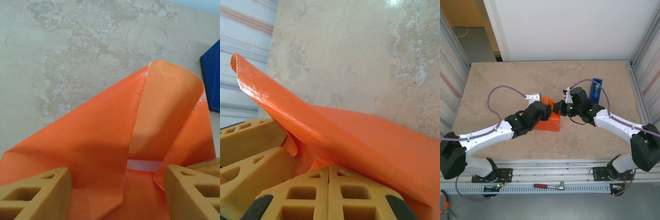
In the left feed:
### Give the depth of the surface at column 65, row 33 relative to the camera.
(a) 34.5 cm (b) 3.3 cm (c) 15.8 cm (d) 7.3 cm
(a) 34.5 cm

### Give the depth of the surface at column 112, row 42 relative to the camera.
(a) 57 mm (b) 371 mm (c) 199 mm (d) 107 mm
(b) 371 mm

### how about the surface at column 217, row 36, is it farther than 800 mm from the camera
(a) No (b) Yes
(a) No

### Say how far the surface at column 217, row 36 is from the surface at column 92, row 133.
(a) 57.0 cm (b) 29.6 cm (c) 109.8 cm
(a) 57.0 cm

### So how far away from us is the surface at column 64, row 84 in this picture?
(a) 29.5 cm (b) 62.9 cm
(a) 29.5 cm

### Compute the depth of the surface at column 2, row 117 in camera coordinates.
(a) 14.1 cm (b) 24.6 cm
(b) 24.6 cm

